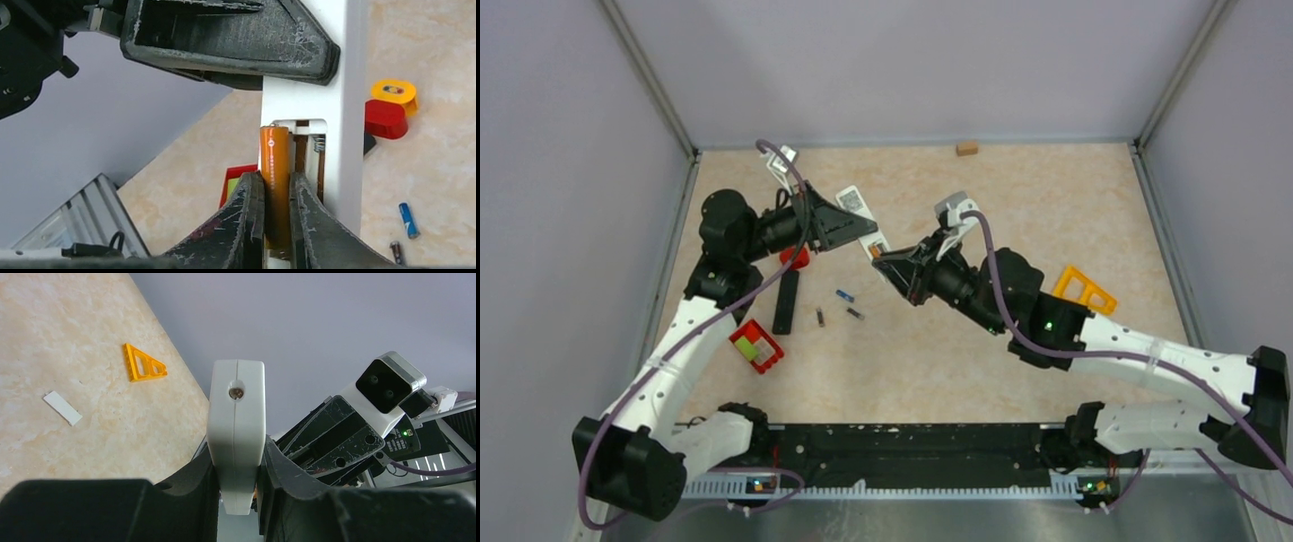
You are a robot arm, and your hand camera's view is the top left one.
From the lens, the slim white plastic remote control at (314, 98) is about 14.0 cm away.
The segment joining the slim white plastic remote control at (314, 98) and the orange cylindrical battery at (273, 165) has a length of 2.7 cm.
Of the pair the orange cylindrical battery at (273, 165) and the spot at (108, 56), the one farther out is the spot at (108, 56).
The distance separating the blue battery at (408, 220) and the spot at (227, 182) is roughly 24.7 cm.
